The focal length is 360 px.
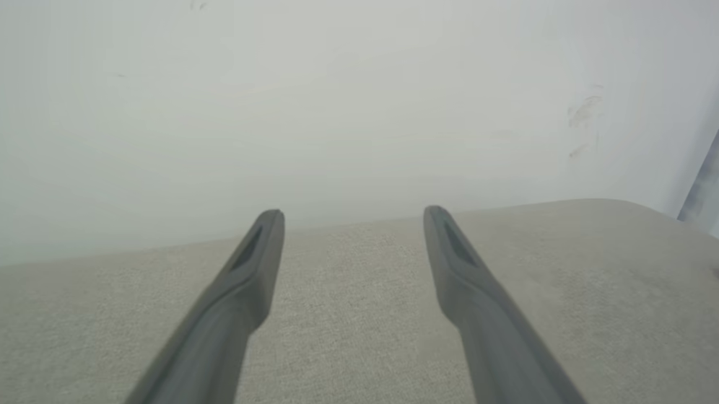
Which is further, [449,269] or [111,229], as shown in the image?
[111,229]

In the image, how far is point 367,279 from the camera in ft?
1.129

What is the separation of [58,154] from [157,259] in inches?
10.68

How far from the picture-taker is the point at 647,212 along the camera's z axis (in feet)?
1.787

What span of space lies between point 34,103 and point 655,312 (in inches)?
29.73

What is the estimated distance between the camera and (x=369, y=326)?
0.944ft

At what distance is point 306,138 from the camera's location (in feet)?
1.911

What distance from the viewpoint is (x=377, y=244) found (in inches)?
16.09

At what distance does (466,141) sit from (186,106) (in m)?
0.485

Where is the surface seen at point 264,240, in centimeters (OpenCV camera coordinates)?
(-2.4, 1.0, 9.3)

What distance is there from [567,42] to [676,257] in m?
0.436

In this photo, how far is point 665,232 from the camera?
1.561 ft

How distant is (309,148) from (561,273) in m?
0.407

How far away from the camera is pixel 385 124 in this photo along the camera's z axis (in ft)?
2.008

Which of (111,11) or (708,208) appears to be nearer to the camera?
(111,11)

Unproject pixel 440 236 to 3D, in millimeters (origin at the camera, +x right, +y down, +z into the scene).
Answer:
(21, 9, 90)

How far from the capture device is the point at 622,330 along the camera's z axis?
0.962 feet

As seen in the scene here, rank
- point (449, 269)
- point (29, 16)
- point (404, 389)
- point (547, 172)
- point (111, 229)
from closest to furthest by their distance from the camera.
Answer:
point (449, 269) → point (404, 389) → point (29, 16) → point (111, 229) → point (547, 172)

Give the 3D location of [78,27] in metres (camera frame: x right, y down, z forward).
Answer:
(-0.355, -0.221, 0.437)

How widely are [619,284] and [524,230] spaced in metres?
0.127

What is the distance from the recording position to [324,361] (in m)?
0.256

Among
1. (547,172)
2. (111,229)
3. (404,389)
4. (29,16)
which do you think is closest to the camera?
(404,389)

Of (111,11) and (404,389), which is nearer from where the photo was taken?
(404,389)
